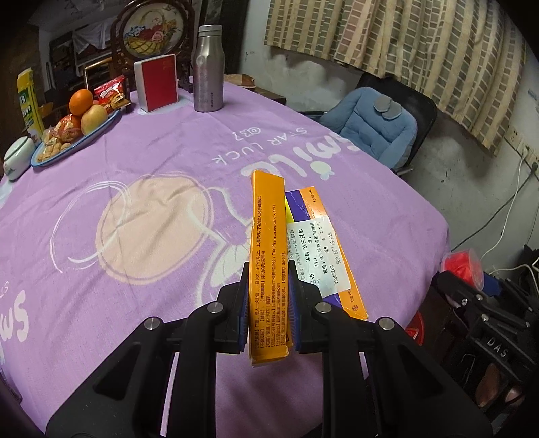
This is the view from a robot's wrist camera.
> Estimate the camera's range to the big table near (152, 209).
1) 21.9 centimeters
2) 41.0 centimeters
1)
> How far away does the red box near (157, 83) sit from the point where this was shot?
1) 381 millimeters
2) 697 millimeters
1)
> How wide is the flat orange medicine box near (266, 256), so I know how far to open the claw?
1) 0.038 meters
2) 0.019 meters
2)
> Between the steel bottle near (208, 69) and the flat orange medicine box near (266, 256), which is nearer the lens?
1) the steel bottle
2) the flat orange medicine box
2)
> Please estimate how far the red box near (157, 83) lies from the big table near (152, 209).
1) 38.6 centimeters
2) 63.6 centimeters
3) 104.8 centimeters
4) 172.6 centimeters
1)
